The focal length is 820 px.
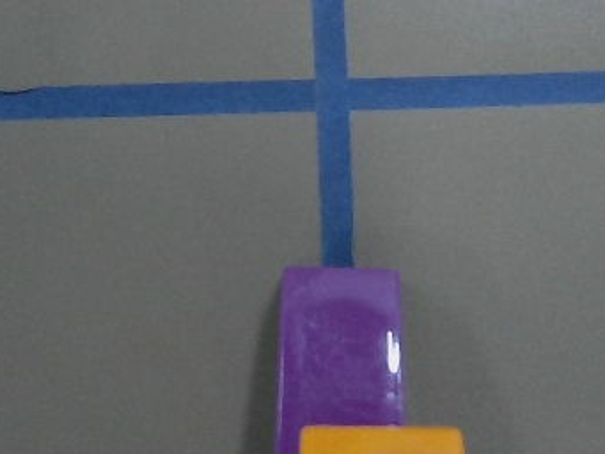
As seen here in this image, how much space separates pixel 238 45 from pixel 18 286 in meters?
0.094

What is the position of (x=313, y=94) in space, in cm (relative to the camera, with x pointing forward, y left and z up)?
(24.1, -0.3, 3.9)

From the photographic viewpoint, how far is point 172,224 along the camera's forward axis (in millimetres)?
237

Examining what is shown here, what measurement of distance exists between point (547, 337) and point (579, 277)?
20mm

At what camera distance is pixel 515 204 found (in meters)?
0.237

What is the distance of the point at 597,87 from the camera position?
0.790ft

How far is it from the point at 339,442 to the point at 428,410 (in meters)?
0.078

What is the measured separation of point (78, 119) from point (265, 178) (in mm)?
58

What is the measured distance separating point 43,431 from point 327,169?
4.23 inches

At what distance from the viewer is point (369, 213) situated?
0.779ft

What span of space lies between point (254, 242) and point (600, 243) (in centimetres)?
10.0

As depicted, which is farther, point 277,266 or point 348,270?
point 277,266

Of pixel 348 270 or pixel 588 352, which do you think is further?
pixel 588 352

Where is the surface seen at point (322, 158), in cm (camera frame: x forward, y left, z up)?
(23.9, -0.6, 2.0)

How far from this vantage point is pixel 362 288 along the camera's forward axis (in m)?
0.206

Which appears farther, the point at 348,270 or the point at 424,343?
the point at 424,343

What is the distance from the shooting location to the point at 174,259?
236 mm

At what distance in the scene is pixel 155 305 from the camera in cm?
23.5

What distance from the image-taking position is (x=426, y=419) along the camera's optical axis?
9.12 inches

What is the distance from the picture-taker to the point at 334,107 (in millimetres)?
241

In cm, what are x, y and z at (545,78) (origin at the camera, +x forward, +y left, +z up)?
(24.1, -7.3, 4.4)
